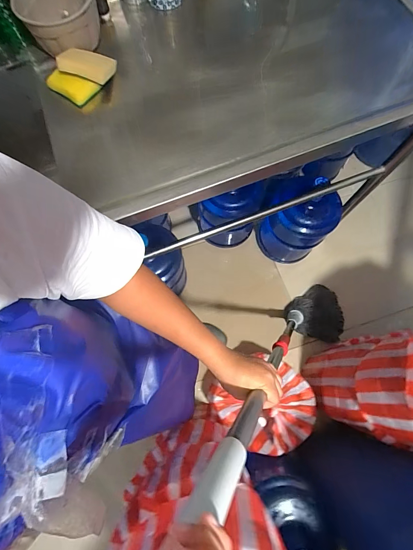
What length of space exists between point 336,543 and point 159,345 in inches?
26.48

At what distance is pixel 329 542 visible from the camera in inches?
31.34

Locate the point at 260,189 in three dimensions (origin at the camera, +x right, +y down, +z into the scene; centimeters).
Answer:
(21.2, -34.6, 116.4)

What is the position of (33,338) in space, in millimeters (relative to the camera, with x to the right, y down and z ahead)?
(-135, 49, 222)

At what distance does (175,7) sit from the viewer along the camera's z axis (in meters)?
0.687

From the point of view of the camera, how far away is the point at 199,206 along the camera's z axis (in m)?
1.282

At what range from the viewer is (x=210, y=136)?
588 millimetres

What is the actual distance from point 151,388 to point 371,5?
0.985 metres

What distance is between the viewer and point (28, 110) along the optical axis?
79.4 cm

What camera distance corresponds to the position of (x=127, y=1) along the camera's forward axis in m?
0.702

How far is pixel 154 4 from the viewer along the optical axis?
0.689 m

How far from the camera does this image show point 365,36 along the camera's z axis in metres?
0.676

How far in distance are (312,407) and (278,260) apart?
62.0 cm

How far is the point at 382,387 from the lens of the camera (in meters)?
0.801

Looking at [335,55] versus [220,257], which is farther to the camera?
[220,257]

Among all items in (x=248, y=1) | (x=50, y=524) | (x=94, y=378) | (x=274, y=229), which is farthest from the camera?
(x=274, y=229)

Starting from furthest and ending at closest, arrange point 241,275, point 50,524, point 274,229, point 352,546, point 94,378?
point 241,275 → point 274,229 → point 352,546 → point 94,378 → point 50,524

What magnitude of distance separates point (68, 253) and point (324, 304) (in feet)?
4.186

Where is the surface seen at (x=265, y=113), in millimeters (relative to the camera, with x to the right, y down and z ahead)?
(123, -341, 606)

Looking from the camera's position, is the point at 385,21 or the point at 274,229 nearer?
the point at 385,21

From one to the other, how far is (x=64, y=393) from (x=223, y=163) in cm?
47.3

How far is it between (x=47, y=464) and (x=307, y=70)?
34.43 inches

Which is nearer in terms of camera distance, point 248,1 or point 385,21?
point 385,21
